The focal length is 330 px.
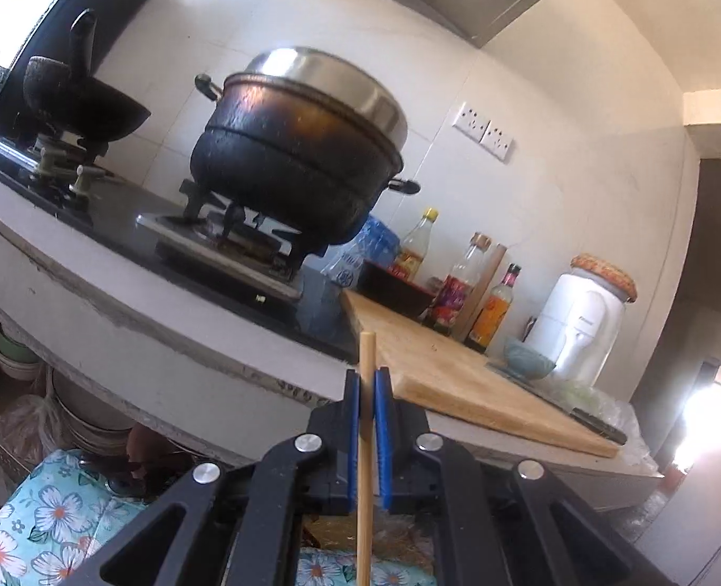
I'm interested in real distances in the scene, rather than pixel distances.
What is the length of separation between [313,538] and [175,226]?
47.2 cm

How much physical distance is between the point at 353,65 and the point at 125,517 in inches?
23.04

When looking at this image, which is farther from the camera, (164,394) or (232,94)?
(232,94)

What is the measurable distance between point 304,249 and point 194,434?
318 millimetres

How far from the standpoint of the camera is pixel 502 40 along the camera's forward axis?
69.1 centimetres

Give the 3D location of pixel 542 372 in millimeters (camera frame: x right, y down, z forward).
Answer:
(343, 147, 528)

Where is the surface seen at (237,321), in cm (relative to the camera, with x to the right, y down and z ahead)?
(-9.0, 2.0, 22.5)

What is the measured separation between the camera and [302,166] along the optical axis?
0.324m

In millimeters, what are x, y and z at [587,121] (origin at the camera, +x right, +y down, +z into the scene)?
(762, -586, 782)

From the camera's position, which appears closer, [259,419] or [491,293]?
[259,419]

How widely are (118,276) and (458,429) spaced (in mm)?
275

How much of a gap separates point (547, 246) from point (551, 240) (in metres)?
0.027

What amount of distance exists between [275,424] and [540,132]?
0.995m

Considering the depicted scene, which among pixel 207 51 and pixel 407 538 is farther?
pixel 207 51

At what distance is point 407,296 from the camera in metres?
0.559

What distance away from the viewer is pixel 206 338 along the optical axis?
0.178m

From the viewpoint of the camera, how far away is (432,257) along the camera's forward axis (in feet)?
2.542

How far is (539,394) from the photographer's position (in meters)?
0.447

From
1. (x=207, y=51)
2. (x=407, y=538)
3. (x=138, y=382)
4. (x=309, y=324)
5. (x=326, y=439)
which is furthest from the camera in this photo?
(x=207, y=51)

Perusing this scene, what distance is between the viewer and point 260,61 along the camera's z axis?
317 millimetres

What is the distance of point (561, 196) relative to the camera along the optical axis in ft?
2.669

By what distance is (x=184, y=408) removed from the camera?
173mm

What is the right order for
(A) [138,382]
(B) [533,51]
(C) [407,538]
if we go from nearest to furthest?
(A) [138,382] → (C) [407,538] → (B) [533,51]
